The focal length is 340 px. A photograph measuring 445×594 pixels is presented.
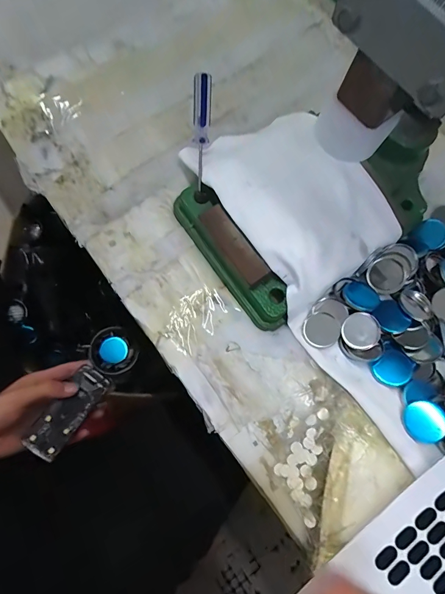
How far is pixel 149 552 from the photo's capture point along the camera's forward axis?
39.5 centimetres

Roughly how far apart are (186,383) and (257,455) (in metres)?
0.082

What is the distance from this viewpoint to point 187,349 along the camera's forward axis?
301mm

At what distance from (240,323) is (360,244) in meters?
0.125

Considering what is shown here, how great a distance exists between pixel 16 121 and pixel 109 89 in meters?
0.100

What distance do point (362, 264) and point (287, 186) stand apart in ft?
0.313

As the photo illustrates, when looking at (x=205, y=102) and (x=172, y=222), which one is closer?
(x=205, y=102)

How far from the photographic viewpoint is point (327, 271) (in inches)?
11.34

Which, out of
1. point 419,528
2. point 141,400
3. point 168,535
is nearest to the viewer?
point 419,528

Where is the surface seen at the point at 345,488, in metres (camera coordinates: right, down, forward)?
(0.093, 0.145, 0.258)

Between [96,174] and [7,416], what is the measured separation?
0.878ft

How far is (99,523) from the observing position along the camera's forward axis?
0.393m

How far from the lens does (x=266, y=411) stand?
28.9 cm

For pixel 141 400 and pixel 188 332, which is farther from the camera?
pixel 141 400

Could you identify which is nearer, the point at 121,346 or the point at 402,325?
the point at 402,325

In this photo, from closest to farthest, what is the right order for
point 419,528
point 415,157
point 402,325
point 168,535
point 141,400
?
point 419,528 → point 402,325 → point 415,157 → point 168,535 → point 141,400

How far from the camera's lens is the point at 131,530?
399 mm

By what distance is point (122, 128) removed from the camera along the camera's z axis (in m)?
0.338

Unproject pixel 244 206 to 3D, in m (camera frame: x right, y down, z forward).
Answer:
(0.019, -0.076, 0.284)

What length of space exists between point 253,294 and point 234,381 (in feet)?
0.254

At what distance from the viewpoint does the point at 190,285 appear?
12.30 inches

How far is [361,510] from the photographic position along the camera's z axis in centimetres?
25.2

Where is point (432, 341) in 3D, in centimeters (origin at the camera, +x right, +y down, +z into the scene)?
(17.7, 3.7, 28.6)
